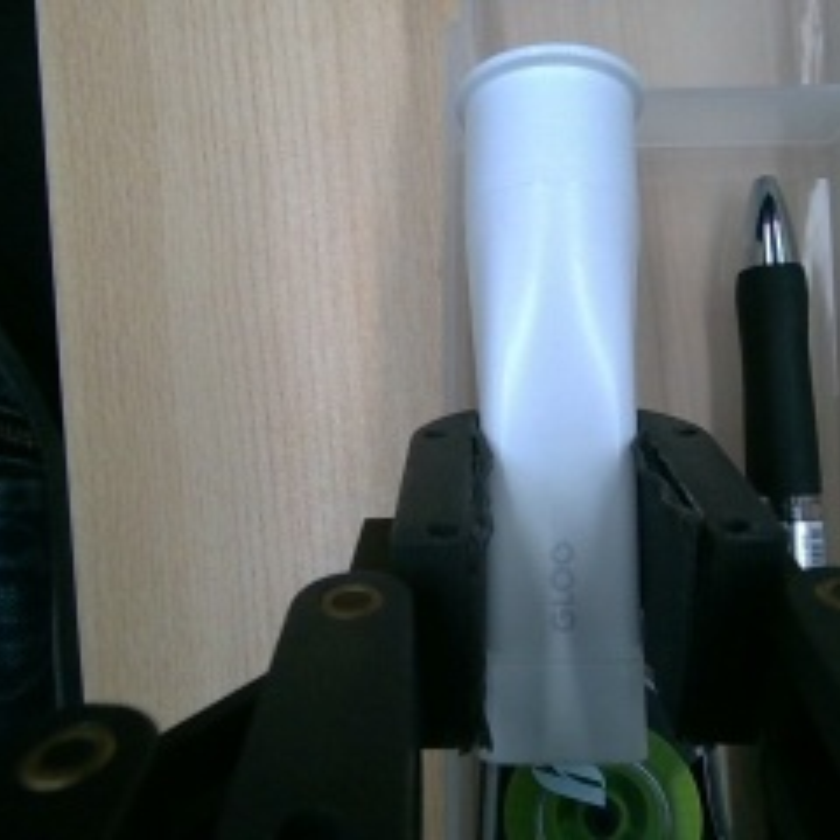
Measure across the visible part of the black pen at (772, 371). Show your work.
Actual span ≈ 1.1 cm
Edges: (744, 374), (810, 369)
Span in the image = sqrt((810 - 744)^2 + (374 - 369)^2) = 66 px
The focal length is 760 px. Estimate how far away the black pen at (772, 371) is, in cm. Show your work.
Distance from the camera = focal length * actual span / span in the image = 760 * 1.1 / 66 = 12.7 cm
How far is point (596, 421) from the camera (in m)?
0.090
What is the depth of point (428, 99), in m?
0.142
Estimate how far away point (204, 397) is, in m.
0.141
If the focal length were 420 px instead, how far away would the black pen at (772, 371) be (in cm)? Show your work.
Distance from the camera = focal length * actual span / span in the image = 420 * 1.1 / 66 = 7.0 cm
